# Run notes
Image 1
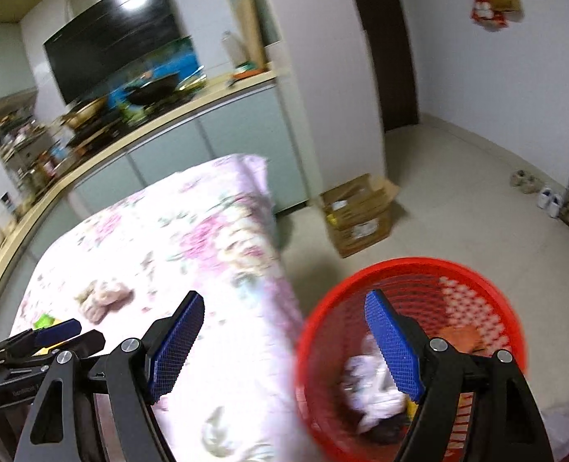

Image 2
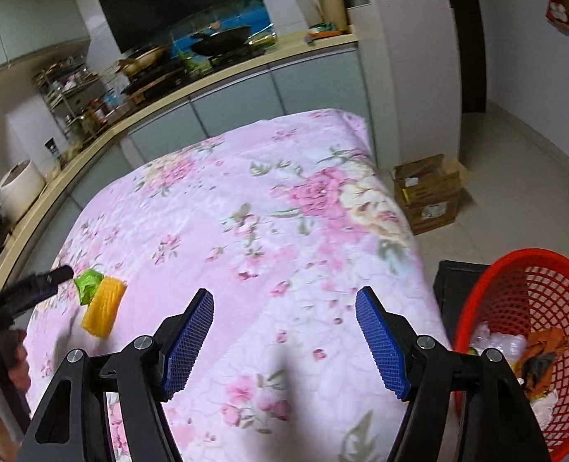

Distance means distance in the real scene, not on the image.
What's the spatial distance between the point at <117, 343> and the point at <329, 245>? About 24.9 cm apart.
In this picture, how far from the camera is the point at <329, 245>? It's 21.9 cm away.
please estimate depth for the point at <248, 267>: The camera is 23.4 cm from the point at <248, 267>.
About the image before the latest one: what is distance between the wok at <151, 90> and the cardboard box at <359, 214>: Best guess: 113.4 cm.
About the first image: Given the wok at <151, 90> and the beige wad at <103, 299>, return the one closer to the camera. That's the beige wad.
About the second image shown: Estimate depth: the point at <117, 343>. It's roughly 21.6 cm from the lens.
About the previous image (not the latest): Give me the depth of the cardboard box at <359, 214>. Looks like 100.3 cm.
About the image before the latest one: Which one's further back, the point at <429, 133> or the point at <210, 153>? The point at <429, 133> is more distant.
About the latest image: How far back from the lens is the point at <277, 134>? Somewhere near 42.6 cm.
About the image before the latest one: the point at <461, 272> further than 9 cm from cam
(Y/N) Y.
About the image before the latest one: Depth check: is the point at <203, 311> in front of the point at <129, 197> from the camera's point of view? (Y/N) Y.
